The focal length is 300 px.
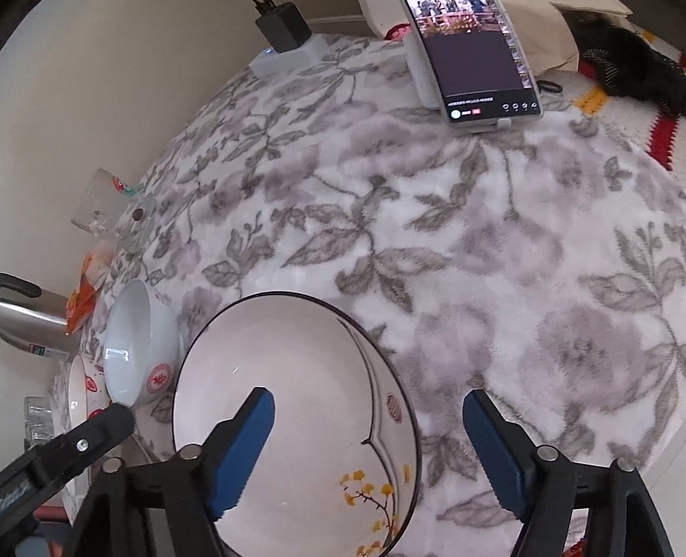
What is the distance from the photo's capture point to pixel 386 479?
131 mm

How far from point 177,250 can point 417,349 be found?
267mm

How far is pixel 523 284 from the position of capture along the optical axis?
14.2cm

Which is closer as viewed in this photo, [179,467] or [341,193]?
[179,467]

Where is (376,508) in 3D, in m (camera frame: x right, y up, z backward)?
(0.016, -0.123, -0.126)

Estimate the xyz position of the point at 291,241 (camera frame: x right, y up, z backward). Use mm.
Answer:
(-38, 28, -218)

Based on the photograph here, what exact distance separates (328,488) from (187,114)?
60.1 cm

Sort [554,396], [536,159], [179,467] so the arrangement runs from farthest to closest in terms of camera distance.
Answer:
[536,159]
[554,396]
[179,467]

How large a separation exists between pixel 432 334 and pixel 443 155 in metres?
0.124

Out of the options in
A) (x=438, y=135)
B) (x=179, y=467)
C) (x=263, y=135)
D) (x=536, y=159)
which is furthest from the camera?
(x=263, y=135)

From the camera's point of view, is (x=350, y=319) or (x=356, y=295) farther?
(x=356, y=295)

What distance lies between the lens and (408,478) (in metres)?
0.114

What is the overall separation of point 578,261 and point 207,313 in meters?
0.272

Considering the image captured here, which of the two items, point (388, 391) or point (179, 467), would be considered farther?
point (388, 391)

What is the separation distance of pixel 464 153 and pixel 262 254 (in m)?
0.165

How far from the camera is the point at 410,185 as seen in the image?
7.53 inches

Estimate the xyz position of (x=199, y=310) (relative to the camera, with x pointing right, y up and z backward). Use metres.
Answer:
(-0.127, -0.025, -0.243)

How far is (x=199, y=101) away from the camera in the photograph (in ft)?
1.461

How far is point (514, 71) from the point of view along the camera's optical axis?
0.149 m

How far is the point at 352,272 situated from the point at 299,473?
5.23 inches

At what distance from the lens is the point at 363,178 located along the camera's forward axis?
0.210 metres

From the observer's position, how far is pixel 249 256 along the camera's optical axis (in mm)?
233

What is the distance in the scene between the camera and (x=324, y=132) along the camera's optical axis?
0.249 meters
